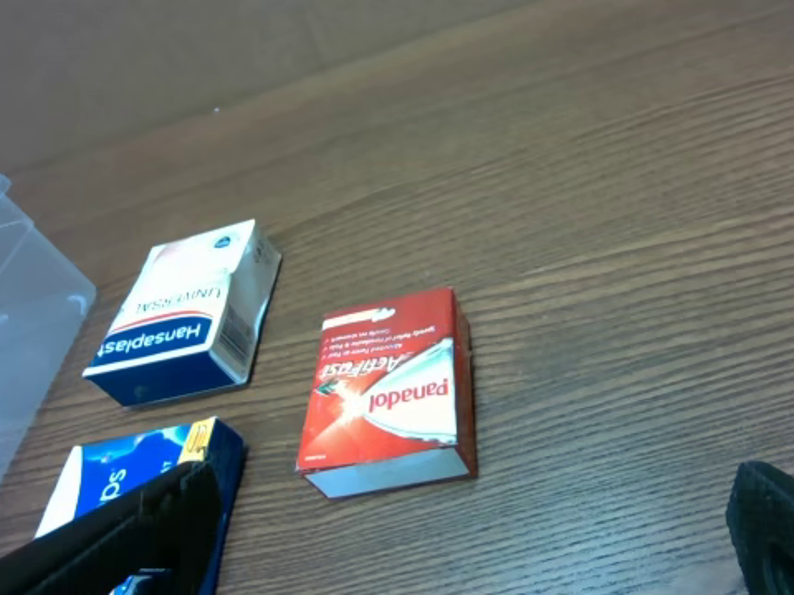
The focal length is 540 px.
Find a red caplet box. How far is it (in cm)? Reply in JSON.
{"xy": [389, 430], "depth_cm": 21.9}
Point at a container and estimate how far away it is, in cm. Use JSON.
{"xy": [17, 291], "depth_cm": 32.8}
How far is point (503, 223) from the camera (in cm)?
33.5
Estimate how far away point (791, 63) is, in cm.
36.9
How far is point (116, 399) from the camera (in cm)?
30.1
